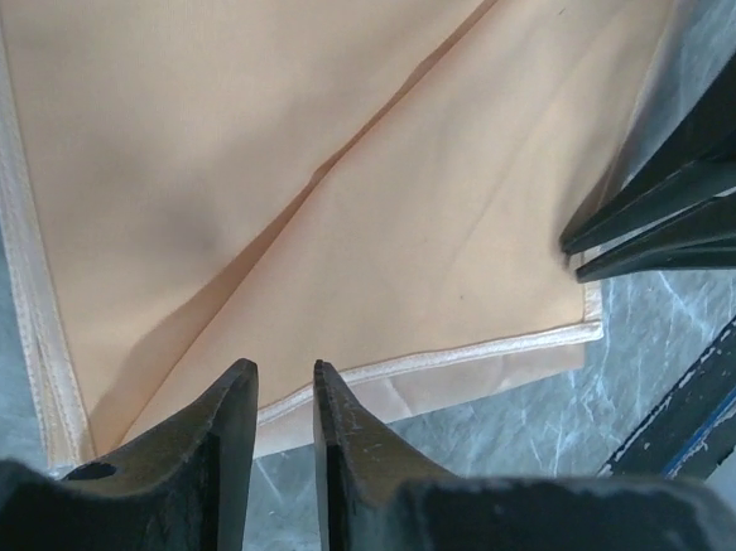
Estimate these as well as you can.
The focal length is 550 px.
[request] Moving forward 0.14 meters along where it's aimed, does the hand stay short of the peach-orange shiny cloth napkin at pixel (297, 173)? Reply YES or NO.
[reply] NO
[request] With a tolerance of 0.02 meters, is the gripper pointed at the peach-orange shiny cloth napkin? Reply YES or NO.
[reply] YES
